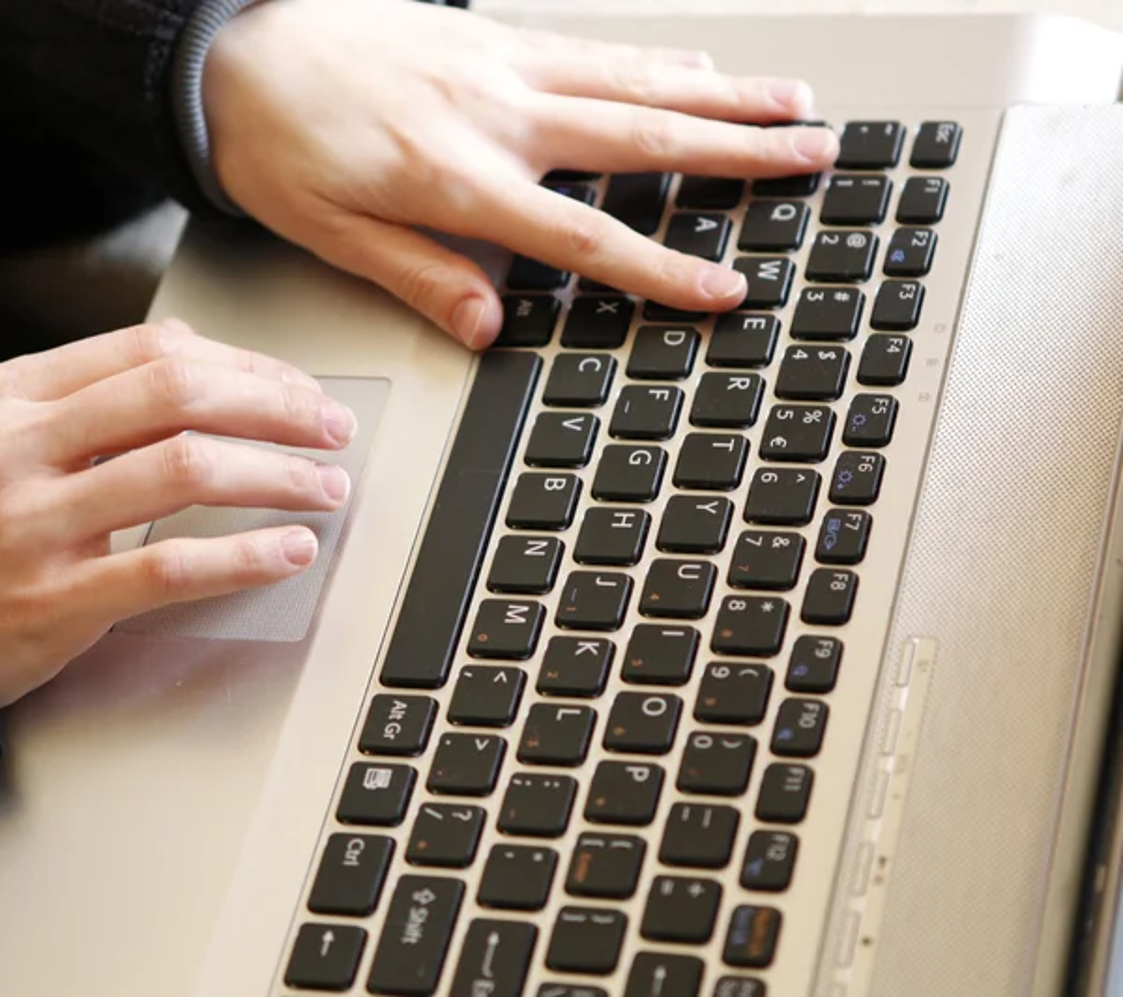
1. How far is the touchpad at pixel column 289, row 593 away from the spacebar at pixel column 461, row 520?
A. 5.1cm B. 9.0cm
A
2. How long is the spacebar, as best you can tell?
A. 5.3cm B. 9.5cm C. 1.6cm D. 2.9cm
B
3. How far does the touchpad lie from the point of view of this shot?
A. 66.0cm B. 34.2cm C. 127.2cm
A
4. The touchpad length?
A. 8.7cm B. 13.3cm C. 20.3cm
A
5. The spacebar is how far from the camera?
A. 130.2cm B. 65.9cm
B
